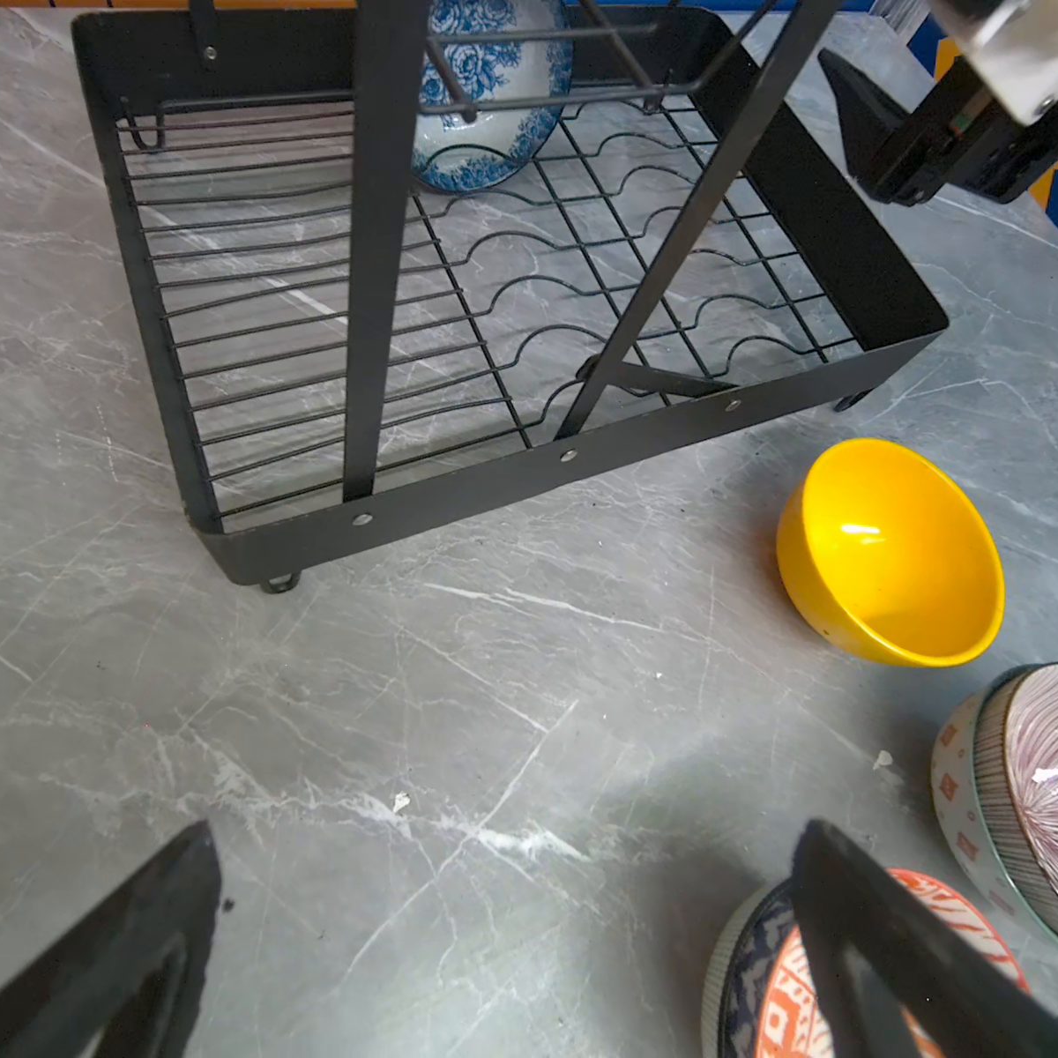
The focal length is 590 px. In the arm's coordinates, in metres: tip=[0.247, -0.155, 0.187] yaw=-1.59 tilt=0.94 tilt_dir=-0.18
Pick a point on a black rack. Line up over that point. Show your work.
Black rack: at (463, 491)
Where the gripper would land: (412, 840)
Error right in the image ~ 0.009 m
Error up in the image ~ 0.131 m
Image right, in the arm's axes = (cos(yaw), sin(yaw)) = (cos(-1.59), sin(-1.59)) = (-0.019, -1.000)
Image up, in the arm's axes = (-sin(yaw), cos(yaw)) = (1.000, -0.019)
Move = error right * image right + error up * image up = 0.009 * (-0.019, -1.000) + 0.131 * (1.000, -0.019) = (0.131, -0.011) m
Goal = tip + move = (0.247, -0.155) + (0.131, -0.011) = (0.378, -0.166) m
Length of the move = sqrt(0.131**2 + (-0.011)**2) = 0.131 m
Already lined up (within 0.02 m)? 0.131 >= 0.02, so no
